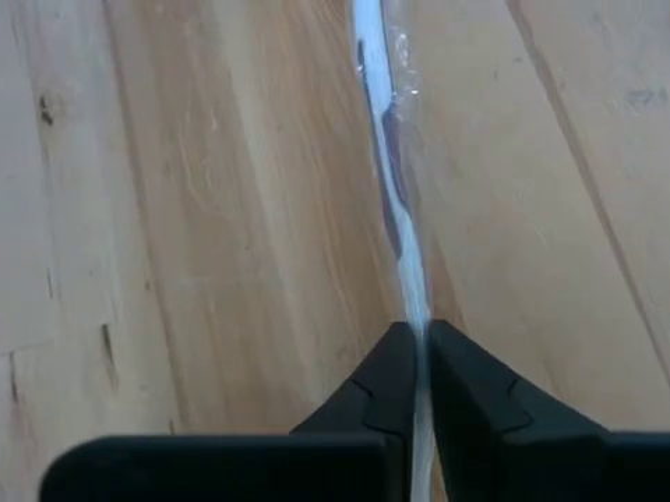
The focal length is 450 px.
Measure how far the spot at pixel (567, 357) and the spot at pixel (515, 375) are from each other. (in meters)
0.046m.

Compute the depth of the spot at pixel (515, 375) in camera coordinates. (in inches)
2.9in.

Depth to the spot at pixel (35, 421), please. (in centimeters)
12.5cm.

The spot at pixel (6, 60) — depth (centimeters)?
15.3cm.

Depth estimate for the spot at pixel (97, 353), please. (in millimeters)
127mm.

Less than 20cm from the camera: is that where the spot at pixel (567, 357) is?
Yes.

